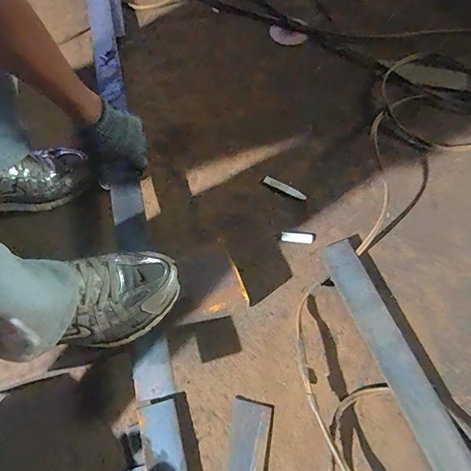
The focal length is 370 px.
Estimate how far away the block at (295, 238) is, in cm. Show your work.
Opposite edges: (280, 236), (314, 239)
True size ≈ 5.3 cm
Apparent size = √((314 - 280)² + (239 - 236)²) = 34 px
Depth = focal length · true size / apparent size = 370 · 5.3 / 34 = 57.7 cm
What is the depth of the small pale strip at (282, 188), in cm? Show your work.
Opposite edges: (262, 179), (306, 199)
True size ≈ 8.0 cm
Apparent size = √((306 - 262)² + (199 - 179)²) = 48 px
Depth = focal length · true size / apparent size = 370 · 8.0 / 48 = 61.7 cm
